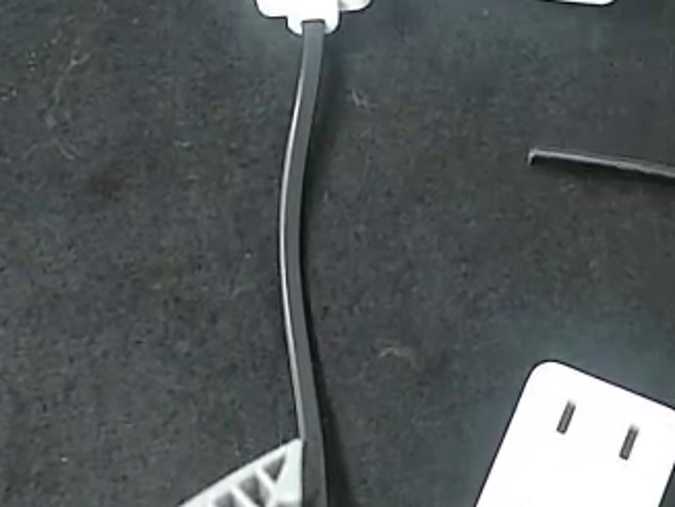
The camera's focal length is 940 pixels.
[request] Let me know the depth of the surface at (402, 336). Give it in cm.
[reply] 19.5
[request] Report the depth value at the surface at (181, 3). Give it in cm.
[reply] 23.2
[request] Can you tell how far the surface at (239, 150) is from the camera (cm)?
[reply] 21.5
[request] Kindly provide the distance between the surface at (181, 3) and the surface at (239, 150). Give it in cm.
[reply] 4.3
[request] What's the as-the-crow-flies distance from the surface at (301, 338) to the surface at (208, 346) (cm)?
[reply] 2.0
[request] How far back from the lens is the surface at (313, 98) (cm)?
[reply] 21.1
